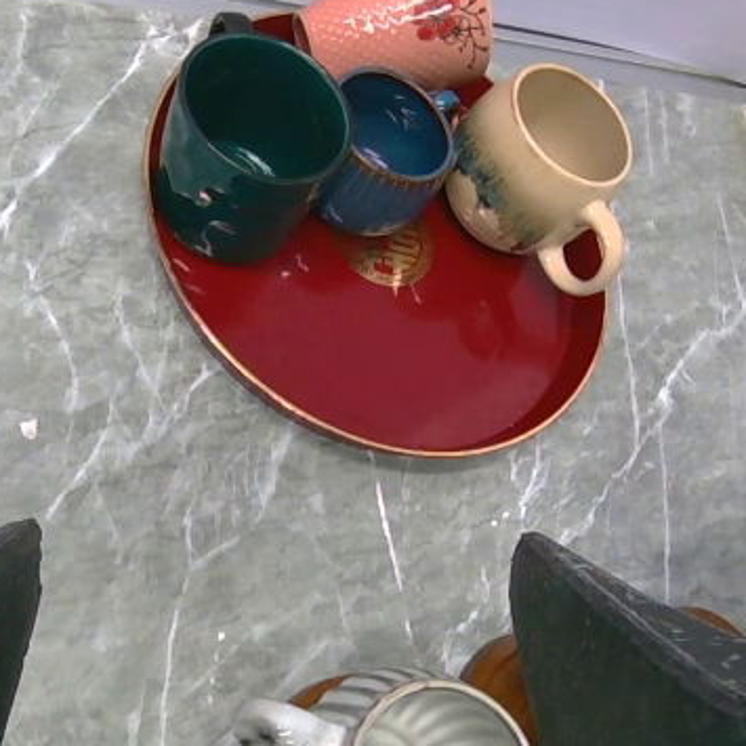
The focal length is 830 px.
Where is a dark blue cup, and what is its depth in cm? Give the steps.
Position in the image: (408, 150)
Edges: (375, 233), (405, 80)
Size in the image = √((405 − 375)² + (233 − 80)²) = 156 px
Actual size ≈ 8.9 cm
Depth = focal length × actual size / size in the image = 830 × 8.9 / 156 = 47.4 cm
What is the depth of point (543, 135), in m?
0.51
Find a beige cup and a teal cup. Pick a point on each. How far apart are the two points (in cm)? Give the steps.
Beige cup: at (549, 200), depth ≈ 46.3 cm
Teal cup: at (255, 139), depth ≈ 45.6 cm
Offset in the image plane ≈ 16.9 cm
Depth offset = 46.3 − 45.6 = 0.7 cm
Straight-line distance = √(offset in the image plane² + depth offset²) = √(16.9² + 0.7²) = 16.9 cm
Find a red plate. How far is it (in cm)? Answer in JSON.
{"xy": [427, 343], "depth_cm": 49.1}
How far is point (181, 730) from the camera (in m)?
0.37
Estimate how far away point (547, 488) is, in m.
0.49
